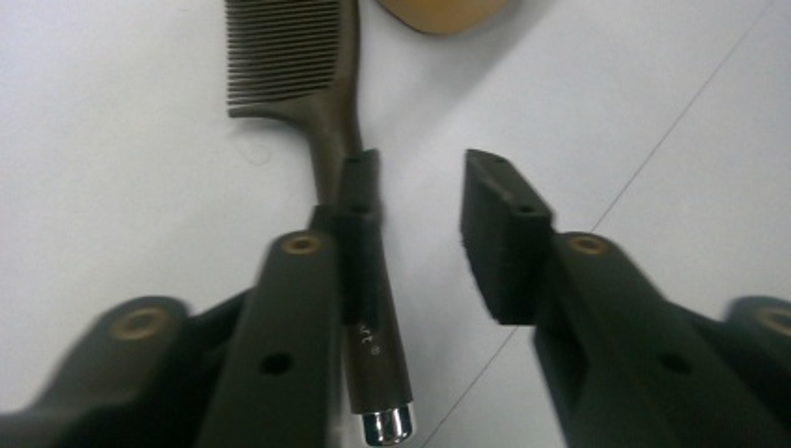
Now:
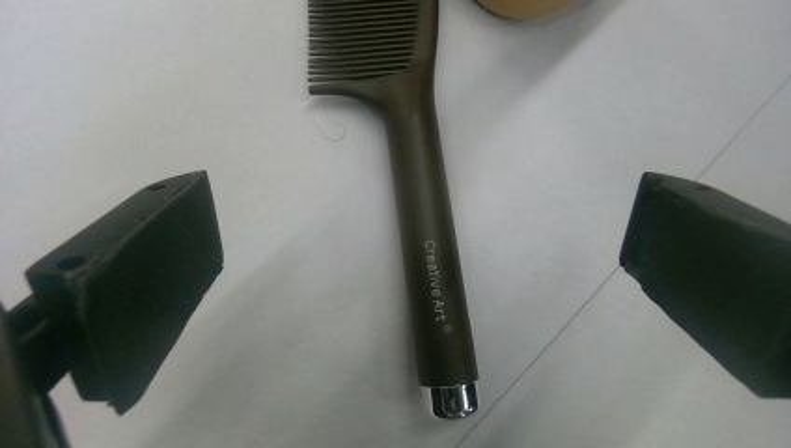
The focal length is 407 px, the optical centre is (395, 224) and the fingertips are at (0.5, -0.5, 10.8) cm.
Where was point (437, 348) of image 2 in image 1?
[366, 372]
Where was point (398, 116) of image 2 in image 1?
[320, 136]
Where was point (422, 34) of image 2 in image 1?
[343, 53]
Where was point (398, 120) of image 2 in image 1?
[320, 140]
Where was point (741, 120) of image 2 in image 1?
[669, 121]
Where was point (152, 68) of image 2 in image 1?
[64, 100]
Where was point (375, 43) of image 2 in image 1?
[296, 64]
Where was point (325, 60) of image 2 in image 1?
[245, 82]
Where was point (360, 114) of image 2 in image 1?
[284, 136]
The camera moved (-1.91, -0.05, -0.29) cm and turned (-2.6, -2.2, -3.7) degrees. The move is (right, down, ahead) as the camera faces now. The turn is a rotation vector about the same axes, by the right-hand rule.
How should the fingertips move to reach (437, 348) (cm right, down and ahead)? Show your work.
Match in image 1: (366, 372)
Lens distortion: small
Without the rotation = (366, 372) rotated by (2.6, 2.2, 3.7) degrees = (373, 349)
Disparity in x = 373 - 437 = -64 px
Pixels from centre = 373 - 395 = -22 px
Depth = (focal length * move right - pixels from centre * move ahead) / disparity = (407 * (-1.91) - (-22) * (-0.29)) / (-64) = (-777.37 - 6.38) / (-64) = -783.75 / (-64) = 12.2 cm
Right of the camera = (x - centre x) * depth / focal length = (437 - 395) * 12.2 / 407 = 1.3 cm
Down from the camera = (y - centre y) * depth / focal length = (348 - 224) * 12.2 / 407 = 3.7 cm
From the fingertips = (right, down, depth) - fingertips = (1.3, 3.7, 12.2) - (0.5, -0.5, 10.8) = (0.8, 4.2, 1.4) cm
Between the fingers? no
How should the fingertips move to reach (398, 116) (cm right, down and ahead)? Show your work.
Match in image 1: (320, 136)
Lens distortion: small
Without the rotation = (320, 136) rotated by (2.6, 2.2, 3.7) degrees = (342, 113)
Disparity in x = 342 - 398 = -56 px
Pixels from centre = 342 - 395 = -53 px
Depth = (focal length * move right - pixels from centre * move ahead) / disparity = (407 * (-1.91) - (-53) * (-0.29)) / (-56) = (-777.37 - 15.37) / (-56) = -792.74 / (-56) = 14.2 cm
Right of the camera = (x - centre x) * depth / focal length = (398 - 395) * 14.2 / 407 = 0.1 cm
Down from the camera = (y - centre y) * depth / focal length = (116 - 224) * 14.2 / 407 = -3.8 cm
From the fingertips = (right, down, depth) - fingertips = (0.1, -3.8, 14.2) - (0.5, -0.5, 10.8) = (-0.4, -3.3, 3.4) cm
Between the fingers? no
